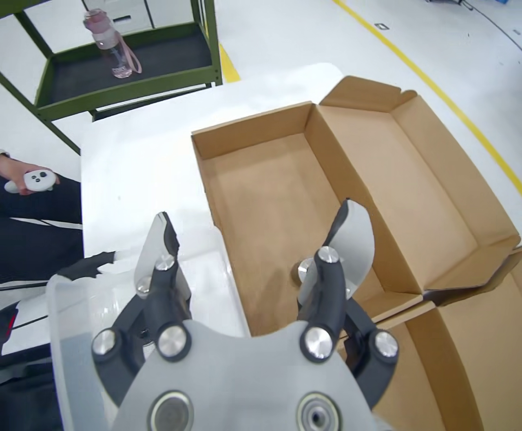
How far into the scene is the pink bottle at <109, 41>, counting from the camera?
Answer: 0.615 m
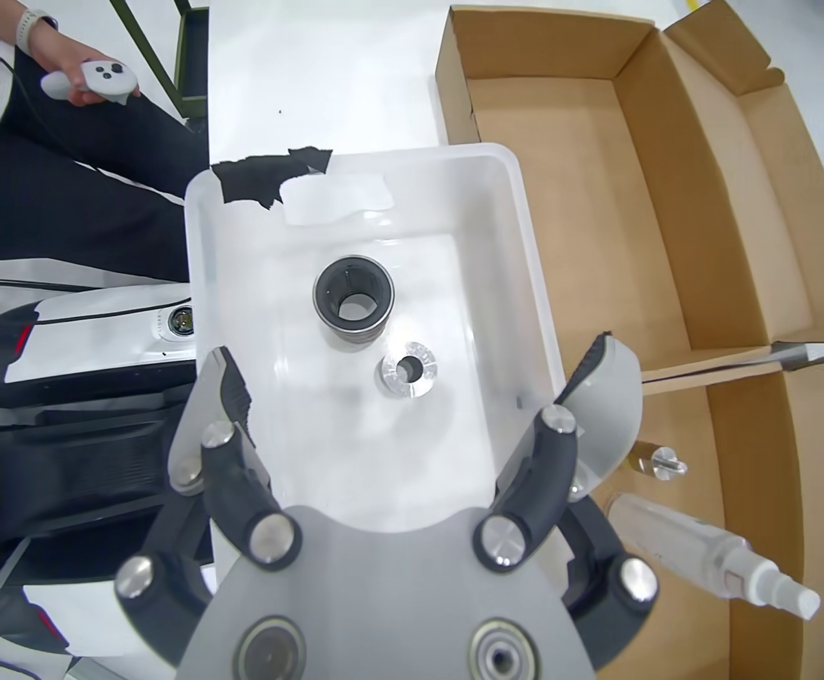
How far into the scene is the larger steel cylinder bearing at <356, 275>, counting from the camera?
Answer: 0.210 m
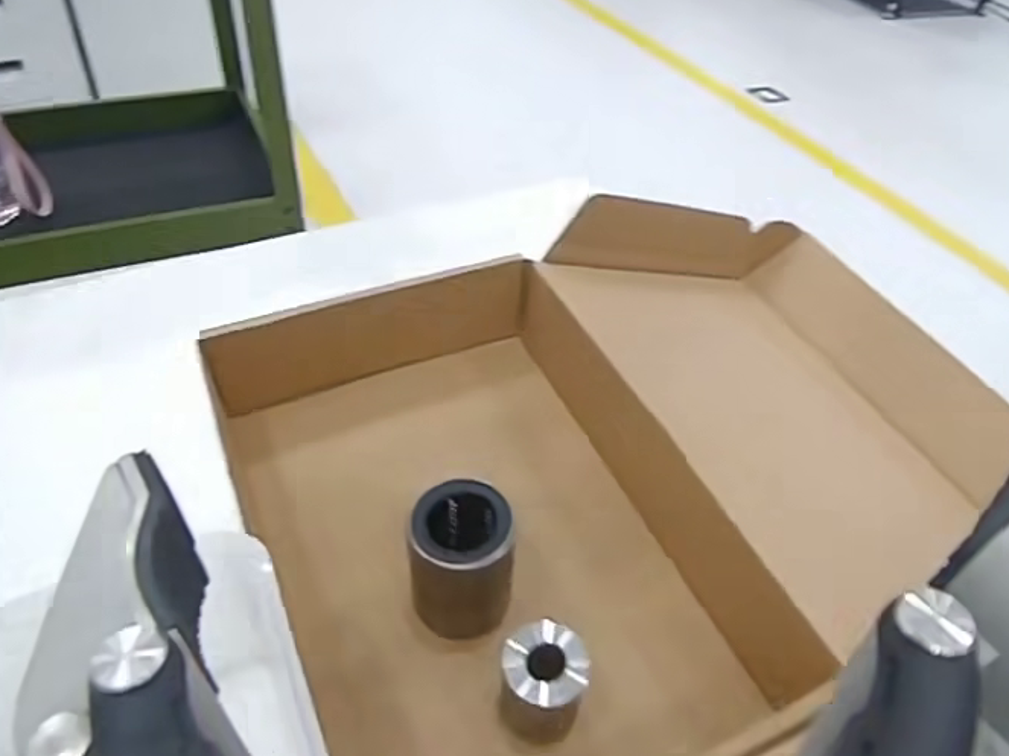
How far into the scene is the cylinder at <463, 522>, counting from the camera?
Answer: 0.354 m
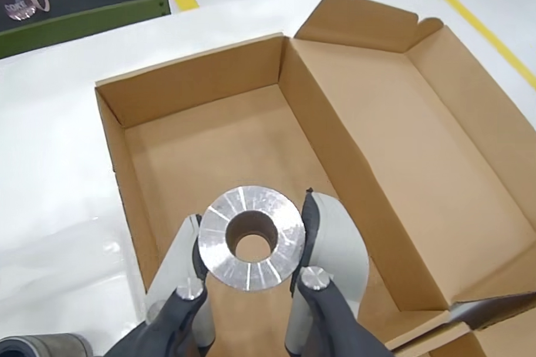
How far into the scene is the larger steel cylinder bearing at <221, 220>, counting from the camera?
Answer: 0.110 m
